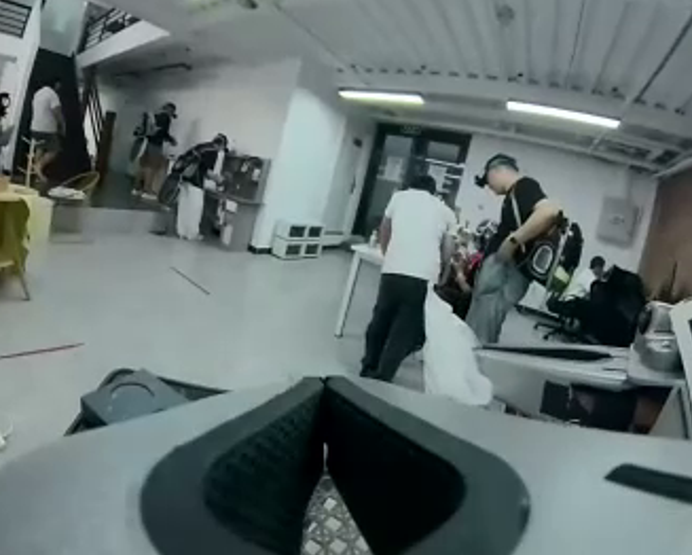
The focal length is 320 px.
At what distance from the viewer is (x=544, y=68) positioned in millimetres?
2635

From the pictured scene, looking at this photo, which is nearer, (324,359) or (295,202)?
(324,359)

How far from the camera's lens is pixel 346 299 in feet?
8.582

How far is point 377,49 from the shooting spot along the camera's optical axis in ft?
10.645

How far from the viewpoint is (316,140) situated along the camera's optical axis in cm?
455.2

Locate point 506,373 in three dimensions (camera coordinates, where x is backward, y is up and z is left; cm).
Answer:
(-19.5, -6.3, -10.2)

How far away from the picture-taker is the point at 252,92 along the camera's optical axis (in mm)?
4112

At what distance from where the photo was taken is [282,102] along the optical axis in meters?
3.923

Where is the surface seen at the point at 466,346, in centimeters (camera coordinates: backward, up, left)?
(-22.2, -5.0, -8.5)

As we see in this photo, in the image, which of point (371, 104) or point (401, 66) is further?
point (371, 104)

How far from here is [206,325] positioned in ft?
7.389

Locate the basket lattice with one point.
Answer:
[339,551]

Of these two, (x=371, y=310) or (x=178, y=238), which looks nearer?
(x=371, y=310)

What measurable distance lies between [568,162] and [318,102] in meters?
3.989

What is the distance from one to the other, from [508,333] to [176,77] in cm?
690.5

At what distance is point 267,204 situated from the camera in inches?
166.41

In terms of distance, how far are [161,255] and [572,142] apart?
5749 mm

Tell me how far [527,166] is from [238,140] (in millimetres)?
4506
